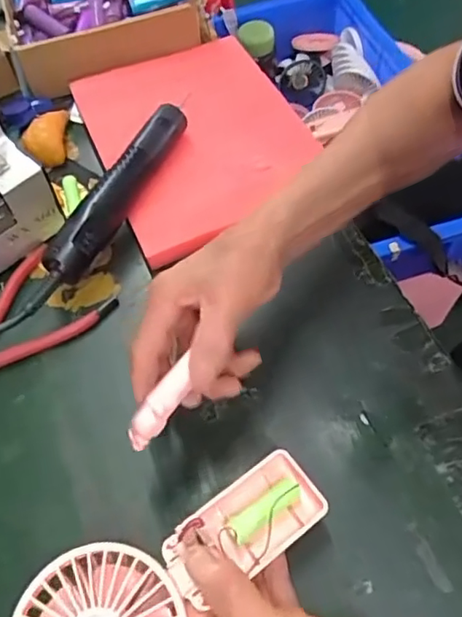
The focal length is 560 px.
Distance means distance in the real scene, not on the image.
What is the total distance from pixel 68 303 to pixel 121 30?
0.30 metres

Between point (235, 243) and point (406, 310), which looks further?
point (406, 310)

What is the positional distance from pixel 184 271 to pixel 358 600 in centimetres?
22.0

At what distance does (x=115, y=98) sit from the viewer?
1.814 feet

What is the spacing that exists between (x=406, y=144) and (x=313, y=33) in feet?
2.21

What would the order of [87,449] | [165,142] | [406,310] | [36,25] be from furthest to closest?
[36,25], [165,142], [406,310], [87,449]

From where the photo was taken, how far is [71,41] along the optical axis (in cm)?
56.1

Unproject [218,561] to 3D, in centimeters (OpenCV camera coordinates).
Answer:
(-0.7, 13.3, 30.7)

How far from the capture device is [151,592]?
0.30 m

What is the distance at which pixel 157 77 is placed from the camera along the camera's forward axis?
563mm

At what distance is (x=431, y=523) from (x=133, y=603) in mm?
189

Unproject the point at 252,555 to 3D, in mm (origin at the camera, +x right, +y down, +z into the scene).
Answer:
(12, 140, 332)

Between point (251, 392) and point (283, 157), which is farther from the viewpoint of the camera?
point (283, 157)

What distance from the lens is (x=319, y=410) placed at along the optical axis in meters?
0.41

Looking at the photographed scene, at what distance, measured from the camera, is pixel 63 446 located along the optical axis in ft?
1.33

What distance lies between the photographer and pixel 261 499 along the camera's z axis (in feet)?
1.15

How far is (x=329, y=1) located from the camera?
967 millimetres

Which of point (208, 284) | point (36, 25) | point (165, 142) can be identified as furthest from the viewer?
point (36, 25)

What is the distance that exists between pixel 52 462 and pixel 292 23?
85.9cm

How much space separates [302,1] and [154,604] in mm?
966

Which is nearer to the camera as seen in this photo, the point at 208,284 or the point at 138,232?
the point at 208,284

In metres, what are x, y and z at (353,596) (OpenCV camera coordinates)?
(0.071, 0.169, 0.350)

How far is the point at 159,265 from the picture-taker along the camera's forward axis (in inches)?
18.83
